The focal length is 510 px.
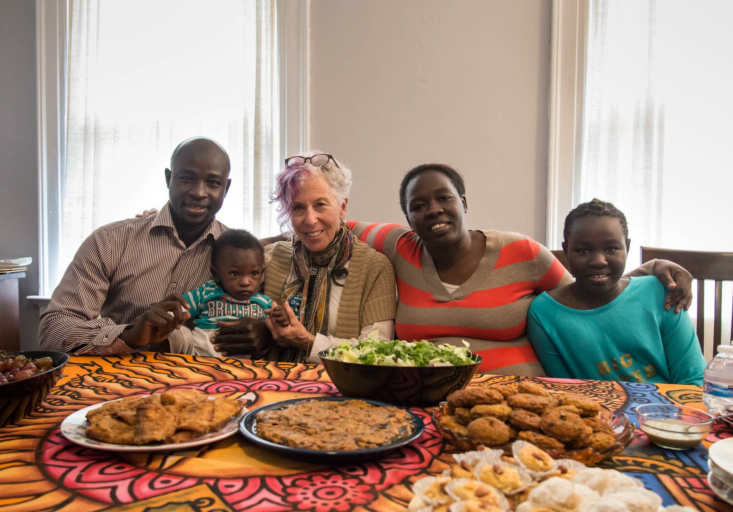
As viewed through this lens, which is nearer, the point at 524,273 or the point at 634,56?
the point at 524,273

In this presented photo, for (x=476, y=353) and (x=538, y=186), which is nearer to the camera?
(x=476, y=353)

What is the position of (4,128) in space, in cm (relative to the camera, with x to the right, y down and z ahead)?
(-272, -96, 386)

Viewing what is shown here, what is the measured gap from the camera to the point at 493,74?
3.35m

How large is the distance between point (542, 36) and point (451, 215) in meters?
1.95

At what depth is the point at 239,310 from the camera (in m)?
2.12

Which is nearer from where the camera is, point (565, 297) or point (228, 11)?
point (565, 297)

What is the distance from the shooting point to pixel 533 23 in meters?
3.29

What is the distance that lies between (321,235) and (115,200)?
242cm

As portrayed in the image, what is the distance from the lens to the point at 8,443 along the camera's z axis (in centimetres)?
96

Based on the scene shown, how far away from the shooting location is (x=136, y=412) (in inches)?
38.6

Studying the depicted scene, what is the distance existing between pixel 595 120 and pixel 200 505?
3.32m

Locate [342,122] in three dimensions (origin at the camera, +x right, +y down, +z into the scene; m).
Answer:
(-0.17, -0.92, 3.56)

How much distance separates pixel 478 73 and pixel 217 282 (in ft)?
7.33

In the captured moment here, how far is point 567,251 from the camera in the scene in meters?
2.04

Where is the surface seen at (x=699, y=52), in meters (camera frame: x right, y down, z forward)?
(2.08, -1.28, 3.19)

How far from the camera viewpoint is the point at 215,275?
2.21 m

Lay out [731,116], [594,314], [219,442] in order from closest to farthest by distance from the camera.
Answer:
[219,442], [594,314], [731,116]

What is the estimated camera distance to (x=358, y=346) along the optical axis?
53.2 inches

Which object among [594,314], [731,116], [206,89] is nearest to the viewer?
[594,314]

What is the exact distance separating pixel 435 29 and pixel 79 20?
103 inches

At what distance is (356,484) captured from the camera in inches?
32.4

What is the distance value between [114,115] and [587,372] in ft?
12.0
